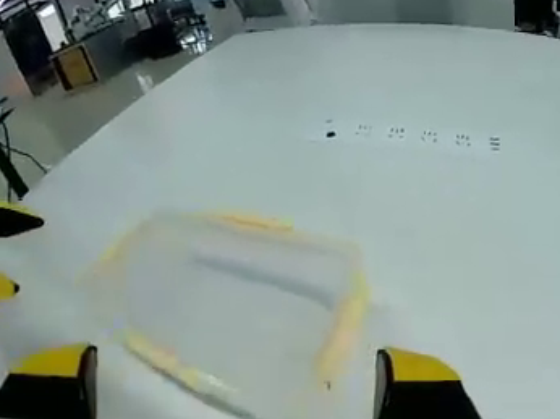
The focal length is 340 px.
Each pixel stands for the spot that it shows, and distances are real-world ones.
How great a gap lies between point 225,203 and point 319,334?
18.5 cm

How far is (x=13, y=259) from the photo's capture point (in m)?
0.36

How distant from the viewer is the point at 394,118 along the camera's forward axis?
1.387 feet

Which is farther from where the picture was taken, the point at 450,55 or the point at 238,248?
the point at 450,55

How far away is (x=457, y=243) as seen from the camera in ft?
0.86

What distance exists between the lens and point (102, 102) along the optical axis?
3060 mm

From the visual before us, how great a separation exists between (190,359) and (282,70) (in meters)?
0.57

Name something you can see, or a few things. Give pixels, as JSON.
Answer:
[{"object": "clear container", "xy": [233, 314]}]

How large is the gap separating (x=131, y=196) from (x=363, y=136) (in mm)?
304

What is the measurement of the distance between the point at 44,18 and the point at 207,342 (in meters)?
5.81

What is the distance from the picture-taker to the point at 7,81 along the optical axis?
360.5cm

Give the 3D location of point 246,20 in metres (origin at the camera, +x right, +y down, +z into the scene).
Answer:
(-0.183, -1.221, 1.951)

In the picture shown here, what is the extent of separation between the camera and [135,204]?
398 millimetres

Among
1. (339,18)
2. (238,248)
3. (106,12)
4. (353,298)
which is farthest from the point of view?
(106,12)

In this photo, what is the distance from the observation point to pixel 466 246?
0.848ft

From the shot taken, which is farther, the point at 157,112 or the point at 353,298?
the point at 157,112

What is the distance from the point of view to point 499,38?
0.60m

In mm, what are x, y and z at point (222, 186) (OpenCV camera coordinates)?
(-66, -26, 387)
